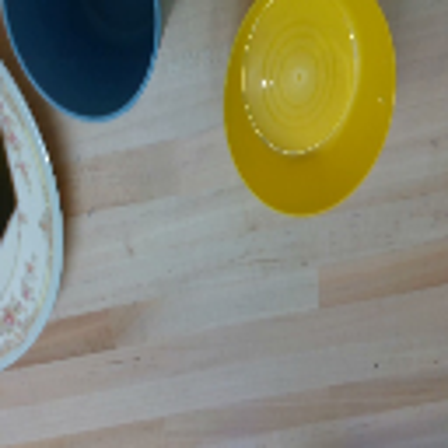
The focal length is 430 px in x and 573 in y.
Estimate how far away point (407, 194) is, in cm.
35.8
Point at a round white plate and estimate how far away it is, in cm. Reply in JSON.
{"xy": [33, 246], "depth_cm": 37.3}
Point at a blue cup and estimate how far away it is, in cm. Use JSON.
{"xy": [92, 61], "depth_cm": 30.5}
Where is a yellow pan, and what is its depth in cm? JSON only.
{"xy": [309, 103], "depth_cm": 33.9}
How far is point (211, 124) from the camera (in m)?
0.339
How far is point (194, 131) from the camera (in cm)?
34.1
